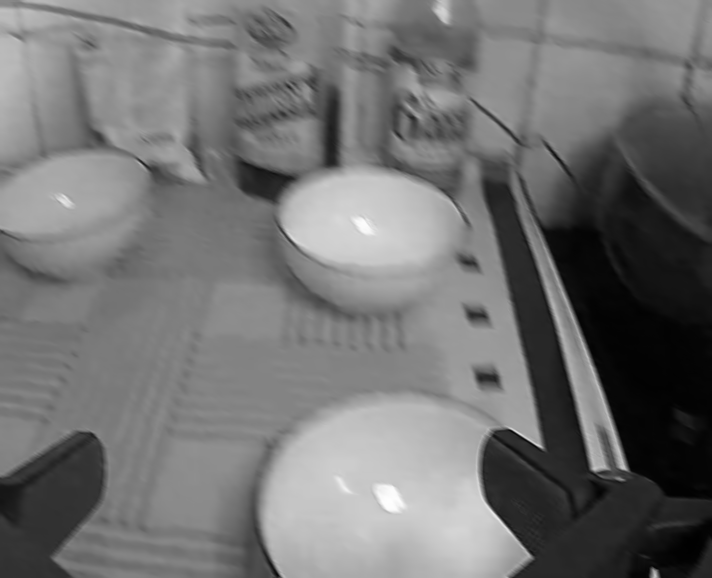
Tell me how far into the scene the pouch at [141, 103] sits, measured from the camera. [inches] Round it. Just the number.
19

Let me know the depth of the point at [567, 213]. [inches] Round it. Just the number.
24

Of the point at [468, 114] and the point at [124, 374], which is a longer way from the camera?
point at [468, 114]

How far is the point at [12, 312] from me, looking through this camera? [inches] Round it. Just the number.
16

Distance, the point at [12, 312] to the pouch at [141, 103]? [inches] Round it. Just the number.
8

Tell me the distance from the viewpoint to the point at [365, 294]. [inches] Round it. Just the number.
15

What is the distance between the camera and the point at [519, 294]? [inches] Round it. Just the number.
18

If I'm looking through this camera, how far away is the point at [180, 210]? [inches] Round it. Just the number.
20

